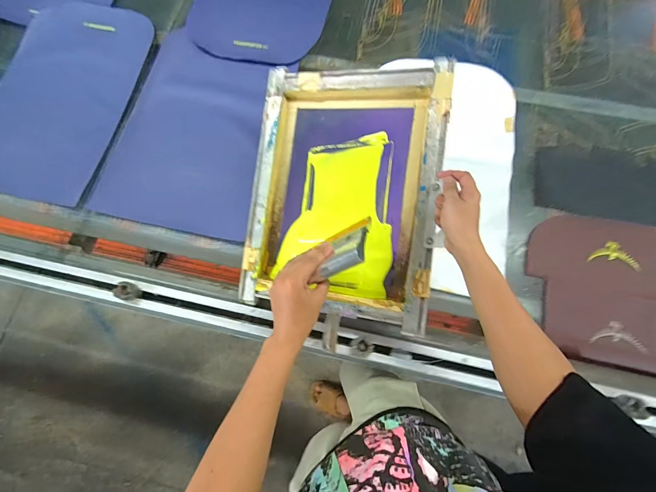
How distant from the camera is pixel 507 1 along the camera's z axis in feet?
3.035

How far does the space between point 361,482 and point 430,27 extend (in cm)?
107.8

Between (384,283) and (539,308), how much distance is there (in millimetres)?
353

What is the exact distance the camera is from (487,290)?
0.422 m

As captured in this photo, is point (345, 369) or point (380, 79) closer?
point (380, 79)

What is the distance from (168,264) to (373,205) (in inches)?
32.93

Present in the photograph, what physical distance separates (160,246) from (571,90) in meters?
1.139

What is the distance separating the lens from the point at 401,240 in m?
0.585

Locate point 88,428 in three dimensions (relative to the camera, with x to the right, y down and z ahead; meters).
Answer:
(-1.044, 0.795, 1.329)

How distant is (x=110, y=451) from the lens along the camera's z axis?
1.326m

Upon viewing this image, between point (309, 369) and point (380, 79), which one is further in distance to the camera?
point (309, 369)

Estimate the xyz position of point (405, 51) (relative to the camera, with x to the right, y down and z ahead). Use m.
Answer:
(0.218, -0.545, 0.853)

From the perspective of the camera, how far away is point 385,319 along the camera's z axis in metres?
0.559

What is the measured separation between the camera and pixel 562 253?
724 mm

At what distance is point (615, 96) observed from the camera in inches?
32.07

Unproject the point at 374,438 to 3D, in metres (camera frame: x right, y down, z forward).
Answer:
(0.062, 0.259, 0.409)

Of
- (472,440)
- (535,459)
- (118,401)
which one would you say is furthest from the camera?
(118,401)

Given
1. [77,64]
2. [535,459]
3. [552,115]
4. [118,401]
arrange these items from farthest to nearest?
[118,401]
[77,64]
[552,115]
[535,459]

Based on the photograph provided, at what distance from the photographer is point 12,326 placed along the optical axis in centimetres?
150.3

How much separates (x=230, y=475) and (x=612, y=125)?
3.695ft

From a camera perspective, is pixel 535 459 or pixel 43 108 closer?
pixel 535 459

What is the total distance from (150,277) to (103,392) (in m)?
1.098

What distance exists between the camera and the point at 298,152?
65.4cm
